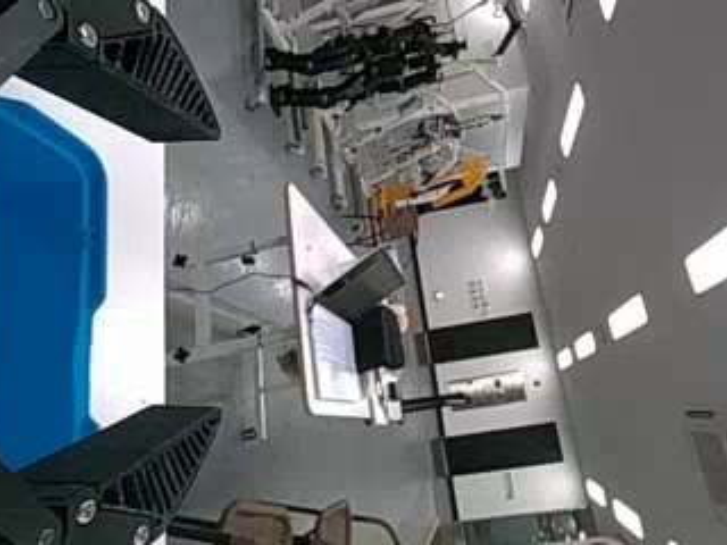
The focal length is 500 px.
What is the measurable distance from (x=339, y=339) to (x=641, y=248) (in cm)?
387.8

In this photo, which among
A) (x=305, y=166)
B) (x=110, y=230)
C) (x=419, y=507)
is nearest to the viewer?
(x=110, y=230)

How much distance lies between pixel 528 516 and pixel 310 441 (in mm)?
6783

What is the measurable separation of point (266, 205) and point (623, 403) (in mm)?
4827

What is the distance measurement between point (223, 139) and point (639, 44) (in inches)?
125.70

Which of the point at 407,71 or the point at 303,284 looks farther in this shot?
the point at 407,71

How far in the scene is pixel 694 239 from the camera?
3339 mm

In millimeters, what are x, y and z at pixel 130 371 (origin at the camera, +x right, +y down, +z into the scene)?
(-228, 97, 501)

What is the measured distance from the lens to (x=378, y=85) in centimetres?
336.1

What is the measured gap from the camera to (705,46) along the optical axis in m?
2.79

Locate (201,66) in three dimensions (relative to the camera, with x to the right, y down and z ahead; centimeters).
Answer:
(-82.8, -105.5, 257.5)

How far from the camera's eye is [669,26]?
316.1 cm

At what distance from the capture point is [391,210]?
22.480 ft

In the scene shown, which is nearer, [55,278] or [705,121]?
[55,278]

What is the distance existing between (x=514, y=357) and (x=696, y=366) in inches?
179.47

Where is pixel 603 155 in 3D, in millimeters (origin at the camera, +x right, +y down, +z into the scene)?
(2427, -1187, 4814)

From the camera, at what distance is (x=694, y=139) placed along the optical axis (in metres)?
3.11

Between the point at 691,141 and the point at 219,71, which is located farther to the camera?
the point at 691,141

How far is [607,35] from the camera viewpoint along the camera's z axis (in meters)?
4.17

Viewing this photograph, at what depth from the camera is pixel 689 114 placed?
10.158ft

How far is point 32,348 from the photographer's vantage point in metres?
0.35

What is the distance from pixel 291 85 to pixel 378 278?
2876mm

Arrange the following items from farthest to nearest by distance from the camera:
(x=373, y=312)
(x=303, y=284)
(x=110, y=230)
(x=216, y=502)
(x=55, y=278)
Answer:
(x=216, y=502) → (x=373, y=312) → (x=303, y=284) → (x=110, y=230) → (x=55, y=278)
